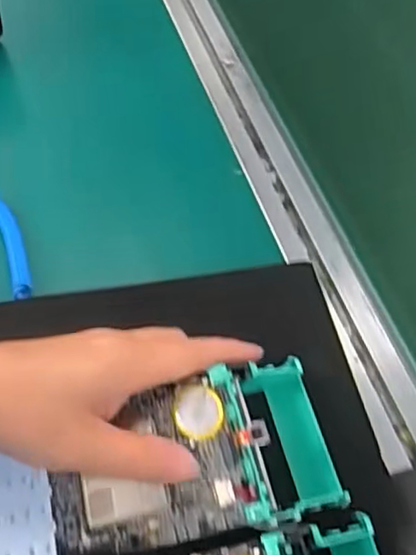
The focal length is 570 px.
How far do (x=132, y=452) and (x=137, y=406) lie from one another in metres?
0.04

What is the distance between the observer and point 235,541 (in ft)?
0.93

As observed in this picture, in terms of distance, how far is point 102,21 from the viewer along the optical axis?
0.52 metres

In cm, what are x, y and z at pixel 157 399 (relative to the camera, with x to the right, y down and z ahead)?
(-2.8, 6.0, 30.7)

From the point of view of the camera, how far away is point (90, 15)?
52.2 centimetres

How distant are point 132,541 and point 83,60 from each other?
1.434 feet

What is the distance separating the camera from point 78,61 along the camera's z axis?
0.55 meters

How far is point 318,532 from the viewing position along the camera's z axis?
0.950 ft

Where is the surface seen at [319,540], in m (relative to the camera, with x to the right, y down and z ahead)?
(0.046, 0.112, 0.288)

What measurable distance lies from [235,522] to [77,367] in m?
0.10

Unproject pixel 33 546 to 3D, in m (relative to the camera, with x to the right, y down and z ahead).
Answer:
(-0.085, 0.126, 0.292)

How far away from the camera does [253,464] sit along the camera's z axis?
0.29m

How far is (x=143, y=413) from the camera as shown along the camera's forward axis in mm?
306

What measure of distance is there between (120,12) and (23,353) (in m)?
0.38

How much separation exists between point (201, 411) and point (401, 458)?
4.85 inches

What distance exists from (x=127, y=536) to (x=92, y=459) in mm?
45

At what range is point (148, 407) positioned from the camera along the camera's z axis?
1.004 feet

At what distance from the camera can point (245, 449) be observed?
292mm
